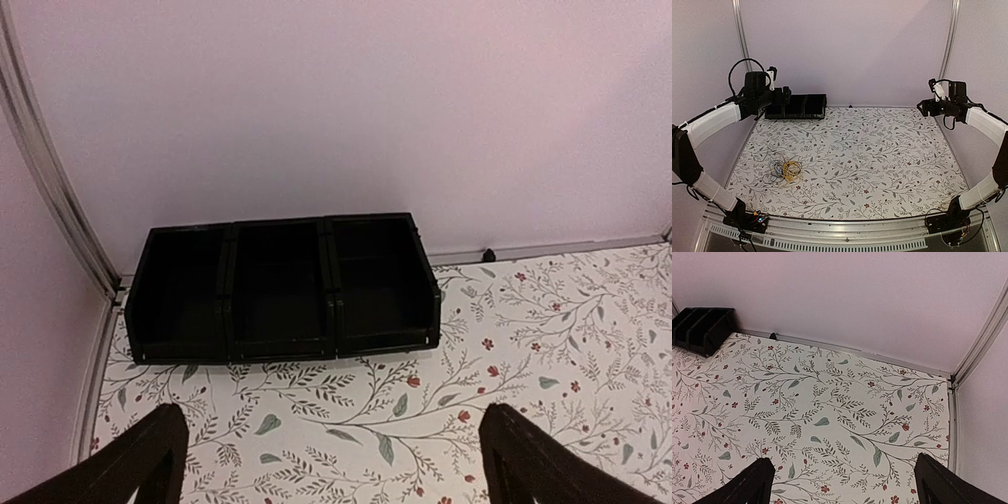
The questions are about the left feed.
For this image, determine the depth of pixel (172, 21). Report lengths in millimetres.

276 mm.

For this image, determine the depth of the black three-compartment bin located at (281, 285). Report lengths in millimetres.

485 mm.

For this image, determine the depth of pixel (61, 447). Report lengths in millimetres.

307 mm.

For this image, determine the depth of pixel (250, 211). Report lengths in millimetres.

460 mm.

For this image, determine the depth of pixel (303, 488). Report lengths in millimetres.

308 mm.

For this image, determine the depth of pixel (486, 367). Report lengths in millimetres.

404 mm.

